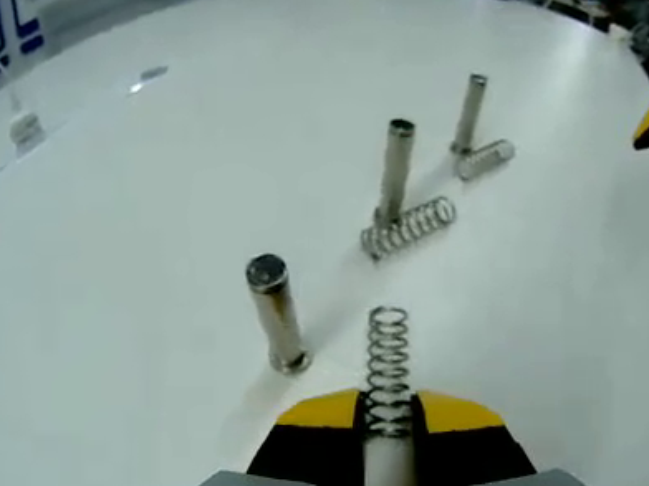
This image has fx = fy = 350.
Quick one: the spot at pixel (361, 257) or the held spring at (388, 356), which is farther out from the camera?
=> The spot at pixel (361, 257).
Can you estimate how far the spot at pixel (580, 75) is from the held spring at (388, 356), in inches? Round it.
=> Approx. 22in.
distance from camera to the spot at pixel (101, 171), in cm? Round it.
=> Approx. 23cm.
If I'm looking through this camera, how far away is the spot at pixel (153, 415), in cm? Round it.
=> Approx. 12cm.
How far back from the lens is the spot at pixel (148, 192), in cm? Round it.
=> Approx. 21cm.
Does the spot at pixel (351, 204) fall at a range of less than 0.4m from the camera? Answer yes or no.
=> Yes.
